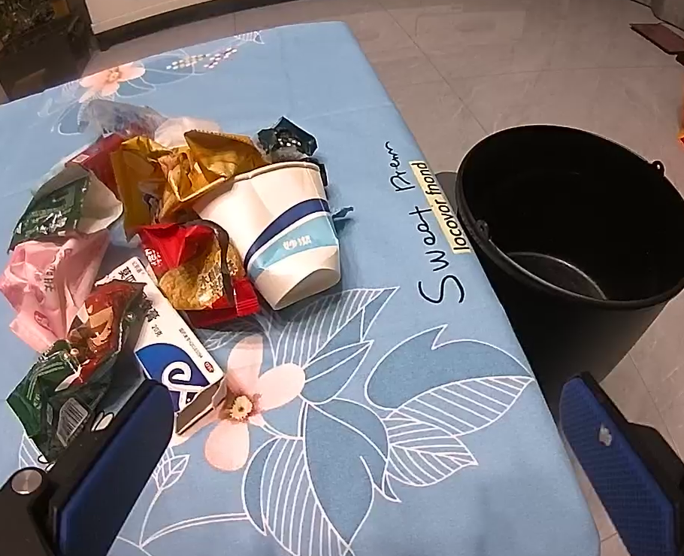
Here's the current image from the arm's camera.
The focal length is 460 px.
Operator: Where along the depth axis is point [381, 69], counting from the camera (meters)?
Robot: 1.298 meters
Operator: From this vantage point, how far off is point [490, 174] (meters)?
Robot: 0.414 meters
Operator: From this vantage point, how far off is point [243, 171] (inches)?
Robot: 11.6 inches
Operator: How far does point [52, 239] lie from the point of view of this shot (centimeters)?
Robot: 30.7 centimeters
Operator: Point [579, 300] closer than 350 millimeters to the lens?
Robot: yep
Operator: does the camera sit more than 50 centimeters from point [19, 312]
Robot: nope
